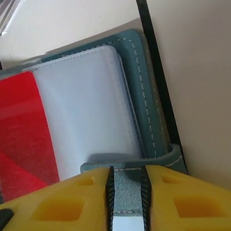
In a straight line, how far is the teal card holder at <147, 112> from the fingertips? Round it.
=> 1 inch.
